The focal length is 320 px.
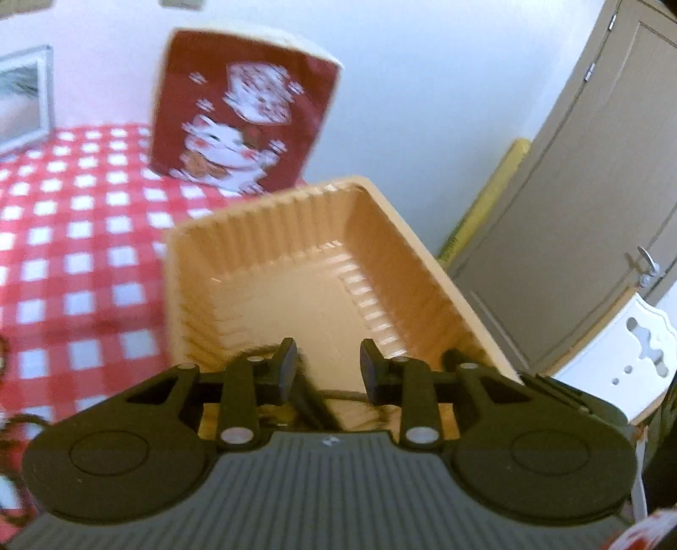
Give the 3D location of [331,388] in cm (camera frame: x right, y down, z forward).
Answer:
(0.1, 10.0, 25.0)

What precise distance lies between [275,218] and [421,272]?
0.481 ft

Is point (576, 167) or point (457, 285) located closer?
point (576, 167)

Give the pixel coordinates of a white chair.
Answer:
(626, 351)

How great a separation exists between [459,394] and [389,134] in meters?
0.90

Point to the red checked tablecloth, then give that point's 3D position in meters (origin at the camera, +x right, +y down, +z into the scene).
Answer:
(76,237), at (-0.285, -0.035, 0.270)

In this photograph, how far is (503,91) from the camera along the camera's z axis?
0.92m

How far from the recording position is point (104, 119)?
1.440 feet

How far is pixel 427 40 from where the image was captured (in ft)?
2.13

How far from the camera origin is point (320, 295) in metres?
0.31

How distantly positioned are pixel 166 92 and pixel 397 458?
444 mm

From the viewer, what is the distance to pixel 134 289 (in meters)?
0.26

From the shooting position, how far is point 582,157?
984 mm

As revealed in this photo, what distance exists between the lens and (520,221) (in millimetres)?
1286

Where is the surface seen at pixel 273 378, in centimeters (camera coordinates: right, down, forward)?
(-1.8, 3.4, 9.2)

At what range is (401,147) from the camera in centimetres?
92.4

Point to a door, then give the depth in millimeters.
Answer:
[593,191], 978 millimeters

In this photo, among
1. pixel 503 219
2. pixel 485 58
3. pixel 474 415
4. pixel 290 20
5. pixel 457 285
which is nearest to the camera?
pixel 474 415

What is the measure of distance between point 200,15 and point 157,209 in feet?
1.26

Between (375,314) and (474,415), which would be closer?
(474,415)

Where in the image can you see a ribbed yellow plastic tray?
(296, 288)
